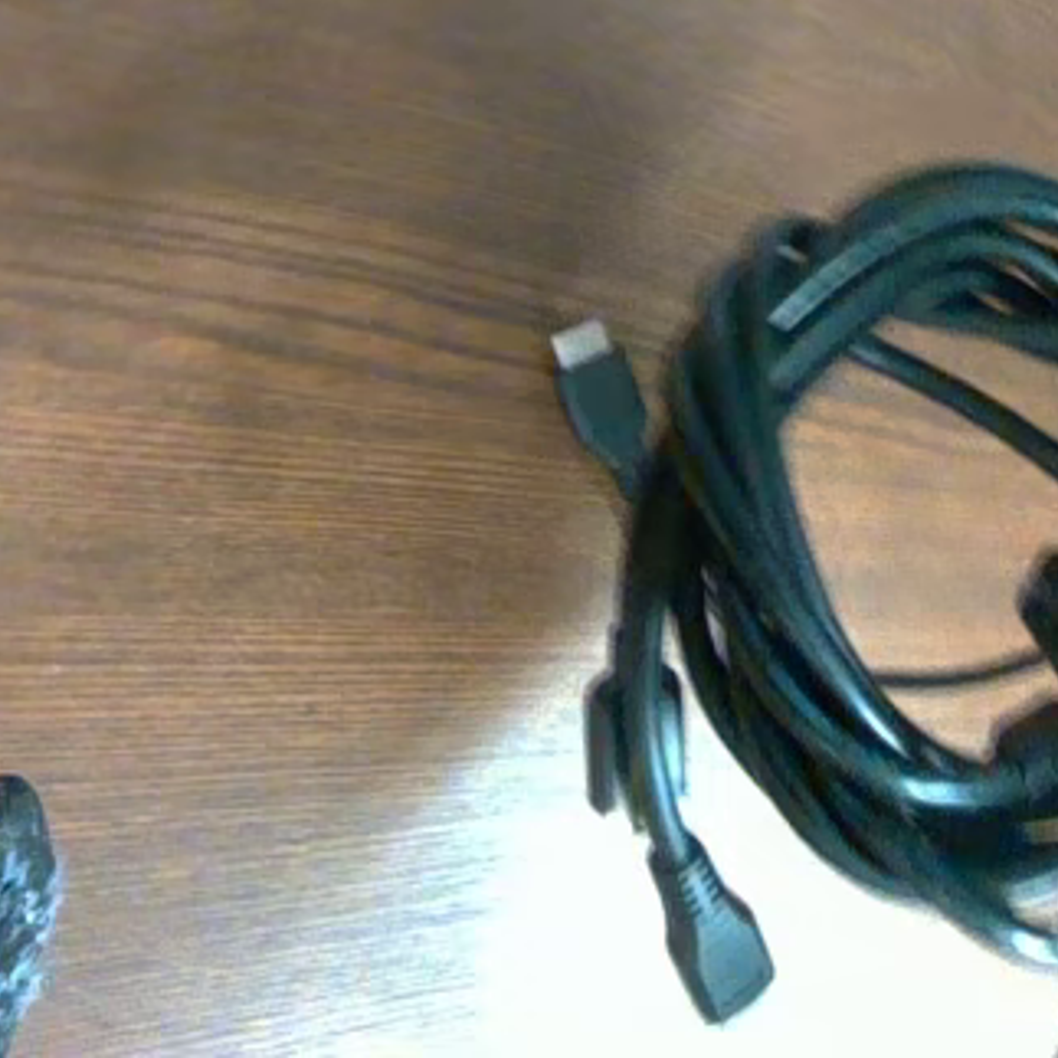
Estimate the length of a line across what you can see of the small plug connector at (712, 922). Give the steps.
Real span ≈ 1.4 cm
Edge pixels: (668, 945), (745, 907)
Span in the image = √((745 − 668)² + (945 − 907)²) = 86 px
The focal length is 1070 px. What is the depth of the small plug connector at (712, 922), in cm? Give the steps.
Depth = focal length × real span ÷ span in the image = 1070 × 1.4 ÷ 86 = 17.4 cm
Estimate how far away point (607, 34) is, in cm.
30.5
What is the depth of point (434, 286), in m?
0.275
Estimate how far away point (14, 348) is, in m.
0.222
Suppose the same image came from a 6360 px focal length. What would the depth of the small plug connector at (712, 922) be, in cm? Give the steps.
Depth = focal length × real span ÷ span in the image = 6360 × 1.4 ÷ 86 = 103.5 cm
